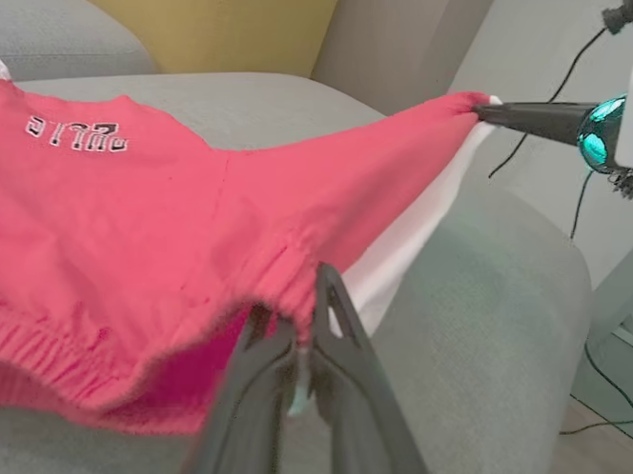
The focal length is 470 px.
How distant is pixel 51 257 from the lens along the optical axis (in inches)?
7.42

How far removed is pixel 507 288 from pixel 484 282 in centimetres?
2.3

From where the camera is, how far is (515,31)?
97.0cm

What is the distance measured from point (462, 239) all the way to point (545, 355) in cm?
12.0

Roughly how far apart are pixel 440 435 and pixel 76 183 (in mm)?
240

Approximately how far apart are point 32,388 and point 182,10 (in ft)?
2.112

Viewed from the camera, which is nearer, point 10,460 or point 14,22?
point 10,460

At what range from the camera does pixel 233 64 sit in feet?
2.420

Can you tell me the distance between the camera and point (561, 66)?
37.08 inches

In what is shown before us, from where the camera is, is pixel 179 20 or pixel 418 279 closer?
pixel 418 279

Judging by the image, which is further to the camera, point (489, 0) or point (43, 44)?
point (489, 0)

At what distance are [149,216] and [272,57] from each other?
0.641m

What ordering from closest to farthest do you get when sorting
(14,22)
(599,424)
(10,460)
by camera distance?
(10,460) < (14,22) < (599,424)

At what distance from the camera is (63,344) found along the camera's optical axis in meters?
0.160

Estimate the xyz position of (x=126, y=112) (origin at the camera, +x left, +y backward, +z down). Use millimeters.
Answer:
(130, -317, -86)

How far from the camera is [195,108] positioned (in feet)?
1.427

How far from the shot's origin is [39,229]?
0.663 feet

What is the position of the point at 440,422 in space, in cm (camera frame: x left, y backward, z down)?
(-6.9, -25.5, 10.2)

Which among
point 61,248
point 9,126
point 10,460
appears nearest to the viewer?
point 10,460

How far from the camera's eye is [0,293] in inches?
6.74

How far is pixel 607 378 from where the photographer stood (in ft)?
2.571

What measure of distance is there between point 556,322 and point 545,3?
2.689 ft

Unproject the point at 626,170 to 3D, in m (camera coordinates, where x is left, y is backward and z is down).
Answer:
(-0.177, -0.266, -0.038)
